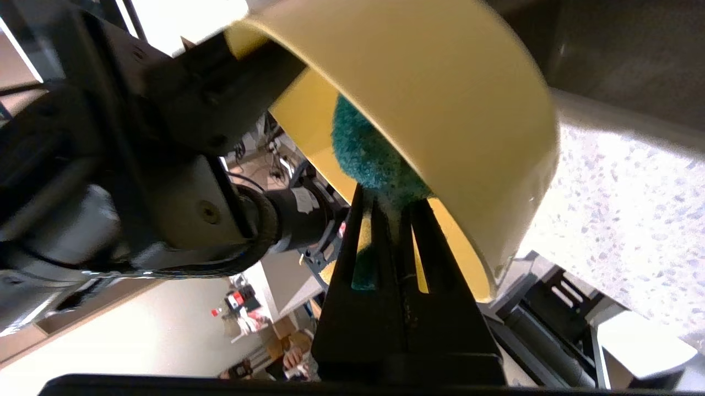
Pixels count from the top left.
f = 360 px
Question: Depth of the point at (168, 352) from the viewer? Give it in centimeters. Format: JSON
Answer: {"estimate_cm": 352}

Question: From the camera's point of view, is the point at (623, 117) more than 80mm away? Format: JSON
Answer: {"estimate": true}

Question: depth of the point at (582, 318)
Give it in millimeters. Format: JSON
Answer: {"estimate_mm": 732}

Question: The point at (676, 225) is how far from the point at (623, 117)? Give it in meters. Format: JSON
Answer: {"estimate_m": 0.06}

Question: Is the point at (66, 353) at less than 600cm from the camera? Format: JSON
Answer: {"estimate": true}

